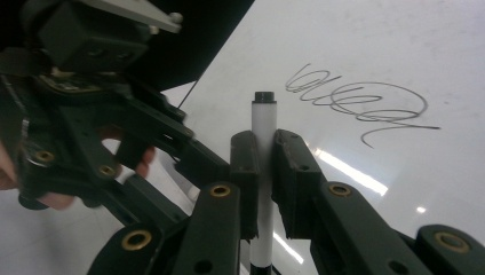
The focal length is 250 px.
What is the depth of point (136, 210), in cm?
11.0
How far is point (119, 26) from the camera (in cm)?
12.5
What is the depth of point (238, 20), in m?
0.363
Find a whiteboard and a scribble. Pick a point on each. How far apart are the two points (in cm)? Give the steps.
Whiteboard: at (370, 65), depth ~ 22.6 cm
Scribble: at (352, 100), depth ~ 22.2 cm
Offset across the image ~ 3.6 cm
Depth offset = 22.6 - 22.2 = 0.4 cm
Distance = sqrt(offset across the image**2 + depth offset**2) = sqrt(3.6**2 + 0.4**2) = 3.6 cm
